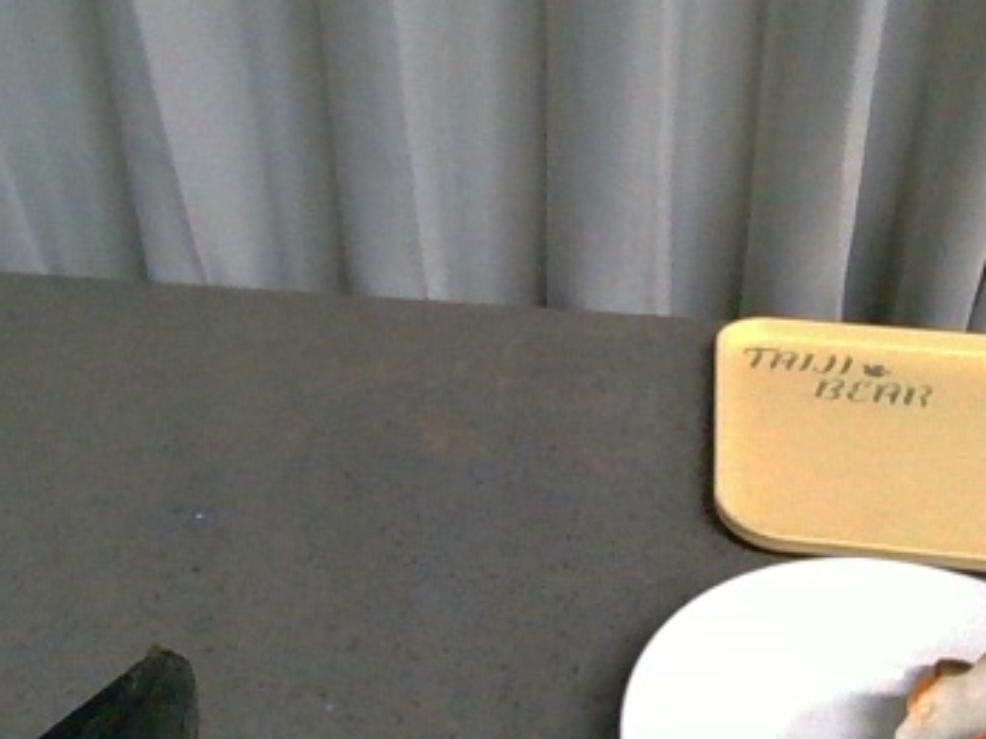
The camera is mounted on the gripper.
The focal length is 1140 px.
how far sideways is the plate near <769, 726> from the tool tip
A rough figure will do.
77 mm right
In the gripper frame, what's the up/down move from the current aim to the plate near <769, 726>? A rough figure will do.
228 mm down
